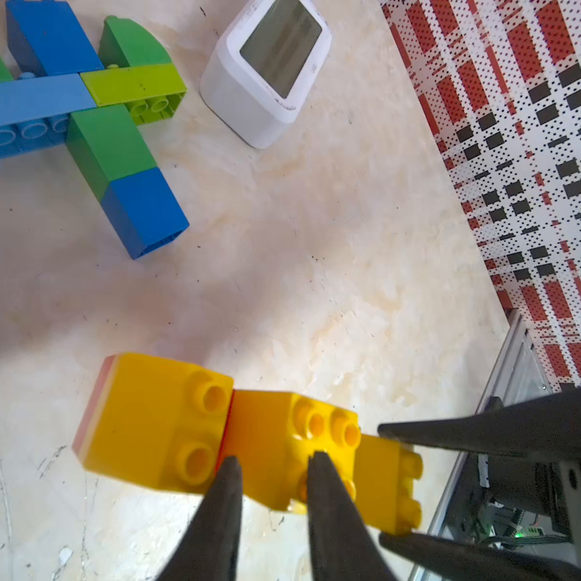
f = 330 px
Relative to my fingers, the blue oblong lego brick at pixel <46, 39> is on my left.
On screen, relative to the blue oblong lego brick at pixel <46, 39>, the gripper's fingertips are lower.
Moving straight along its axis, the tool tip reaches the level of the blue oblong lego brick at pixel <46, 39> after 15.2 cm.
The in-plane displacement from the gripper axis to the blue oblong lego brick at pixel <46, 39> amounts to 12.2 cm to the left and 12.0 cm up.
